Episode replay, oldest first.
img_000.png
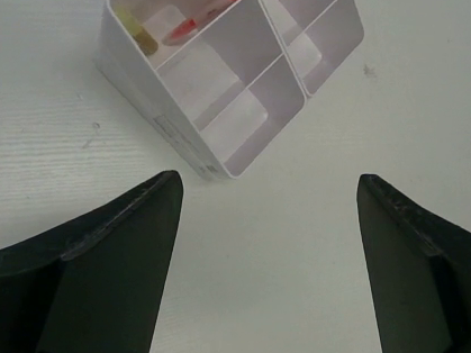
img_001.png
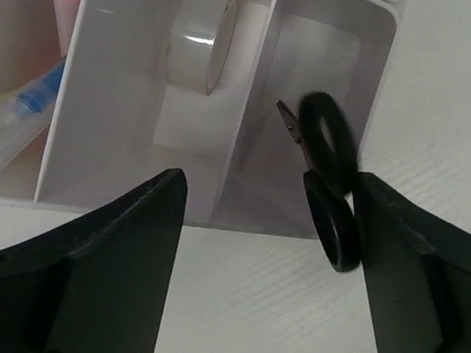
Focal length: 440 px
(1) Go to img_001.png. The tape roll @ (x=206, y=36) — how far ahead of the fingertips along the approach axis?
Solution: Close to 0.066 m.
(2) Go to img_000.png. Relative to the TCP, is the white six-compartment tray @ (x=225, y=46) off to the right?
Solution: No.
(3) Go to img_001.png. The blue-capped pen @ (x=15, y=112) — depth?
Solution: The blue-capped pen @ (x=15, y=112) sits about 0.137 m away.
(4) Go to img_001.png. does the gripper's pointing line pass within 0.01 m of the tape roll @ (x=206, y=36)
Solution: No.
